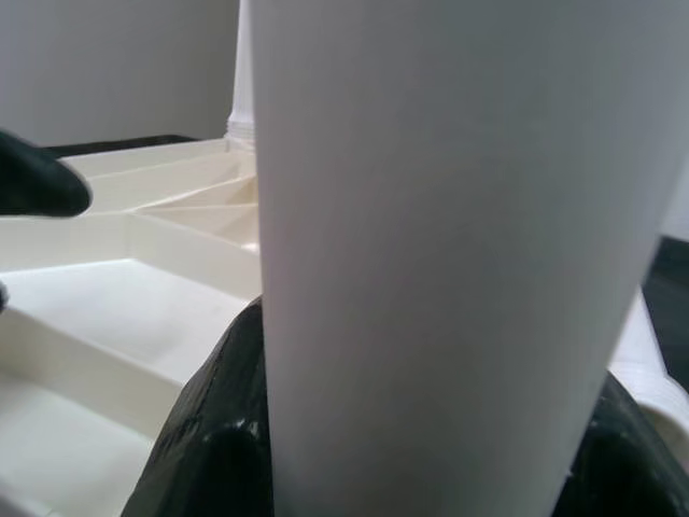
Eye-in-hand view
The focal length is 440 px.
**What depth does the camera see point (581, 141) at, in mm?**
The camera is 44 millimetres from point (581, 141).

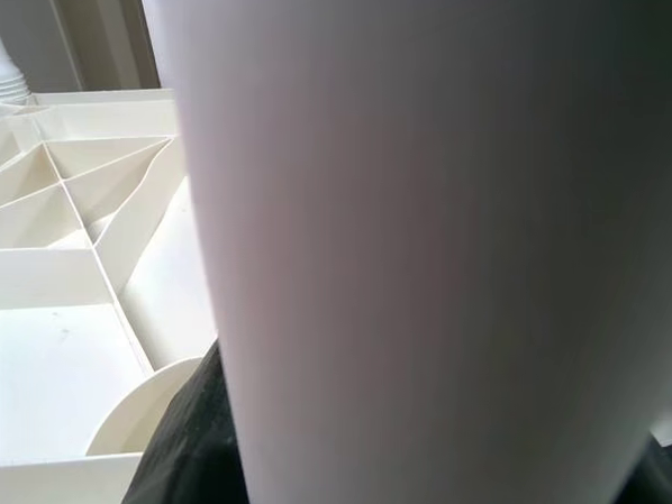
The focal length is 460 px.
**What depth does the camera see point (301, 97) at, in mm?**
The camera is 48 millimetres from point (301, 97).

